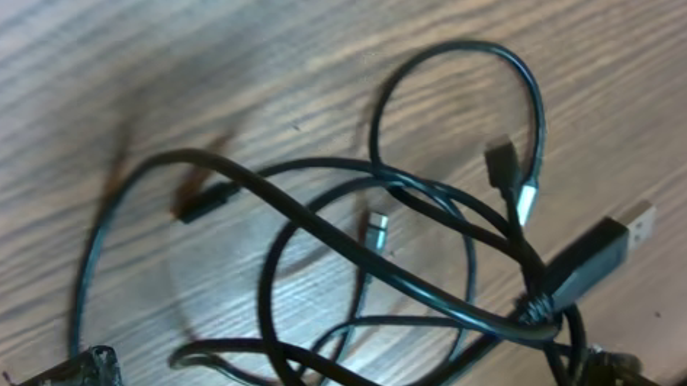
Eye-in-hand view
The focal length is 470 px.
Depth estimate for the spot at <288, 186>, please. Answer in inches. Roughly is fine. 9 in or so.
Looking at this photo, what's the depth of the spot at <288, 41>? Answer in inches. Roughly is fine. Looks like 8 in.
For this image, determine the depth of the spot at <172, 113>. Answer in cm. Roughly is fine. The spot at <172, 113> sits about 20 cm away.
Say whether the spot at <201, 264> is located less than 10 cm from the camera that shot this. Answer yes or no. No
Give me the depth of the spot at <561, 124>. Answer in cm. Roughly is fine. Around 27 cm.
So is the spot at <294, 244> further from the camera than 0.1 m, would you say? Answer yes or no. Yes
